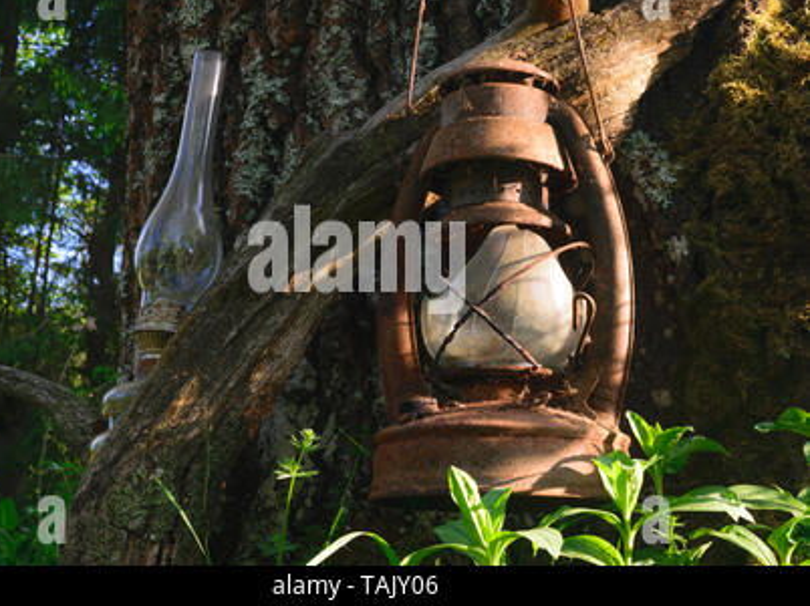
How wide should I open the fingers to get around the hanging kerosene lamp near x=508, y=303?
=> 5.9 in
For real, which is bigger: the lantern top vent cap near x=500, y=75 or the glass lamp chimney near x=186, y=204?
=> The glass lamp chimney
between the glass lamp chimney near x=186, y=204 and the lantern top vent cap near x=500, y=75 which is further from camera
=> The glass lamp chimney
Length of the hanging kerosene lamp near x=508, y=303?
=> 10.1 in
